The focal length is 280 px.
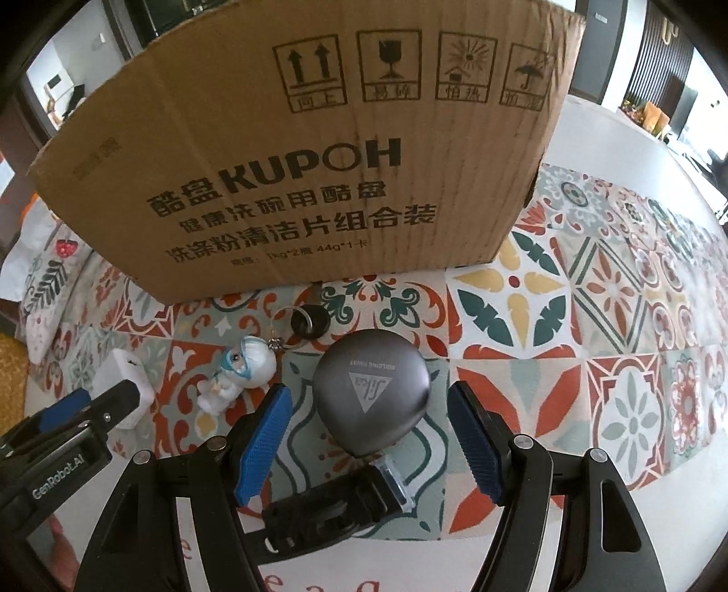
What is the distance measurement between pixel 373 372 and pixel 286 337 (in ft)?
0.21

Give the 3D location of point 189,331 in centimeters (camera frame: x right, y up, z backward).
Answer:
(-12.4, -1.2, -16.6)

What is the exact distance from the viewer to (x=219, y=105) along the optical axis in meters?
0.06

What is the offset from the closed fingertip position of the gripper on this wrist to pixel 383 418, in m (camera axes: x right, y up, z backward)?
(0.005, -0.007, 0.017)

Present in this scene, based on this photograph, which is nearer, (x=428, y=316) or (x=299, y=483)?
(x=299, y=483)

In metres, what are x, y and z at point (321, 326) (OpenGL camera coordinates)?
(-0.026, -0.007, -0.154)

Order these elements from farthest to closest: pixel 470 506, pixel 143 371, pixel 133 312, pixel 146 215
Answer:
pixel 133 312 → pixel 143 371 → pixel 470 506 → pixel 146 215

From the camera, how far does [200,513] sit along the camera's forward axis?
4.6cm

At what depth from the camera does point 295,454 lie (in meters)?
0.13

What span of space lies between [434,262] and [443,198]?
0.05 m

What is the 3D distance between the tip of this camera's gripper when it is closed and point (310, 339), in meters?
0.05

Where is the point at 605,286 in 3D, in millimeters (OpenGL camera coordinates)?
(176, 20, -152)

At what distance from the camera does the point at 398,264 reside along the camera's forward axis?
154 mm

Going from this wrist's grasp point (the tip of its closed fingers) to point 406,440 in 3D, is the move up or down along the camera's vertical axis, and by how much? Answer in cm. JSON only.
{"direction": "down", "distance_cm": 2.8}

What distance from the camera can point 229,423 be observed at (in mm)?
140

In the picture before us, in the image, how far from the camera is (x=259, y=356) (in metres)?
0.13

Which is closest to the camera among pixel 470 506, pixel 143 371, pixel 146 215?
pixel 146 215

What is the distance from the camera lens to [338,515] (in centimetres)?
8.6

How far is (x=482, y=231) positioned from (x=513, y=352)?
2.75 inches

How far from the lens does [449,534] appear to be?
0.352ft

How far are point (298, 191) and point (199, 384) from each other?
0.12 metres

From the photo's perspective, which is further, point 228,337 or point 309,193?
point 228,337

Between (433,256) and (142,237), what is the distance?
0.503ft

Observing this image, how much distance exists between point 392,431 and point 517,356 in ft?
0.28

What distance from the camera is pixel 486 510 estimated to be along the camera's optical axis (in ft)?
0.36

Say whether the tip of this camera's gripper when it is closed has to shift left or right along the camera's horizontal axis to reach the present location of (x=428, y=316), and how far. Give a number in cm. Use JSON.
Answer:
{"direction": "right", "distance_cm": 3.3}
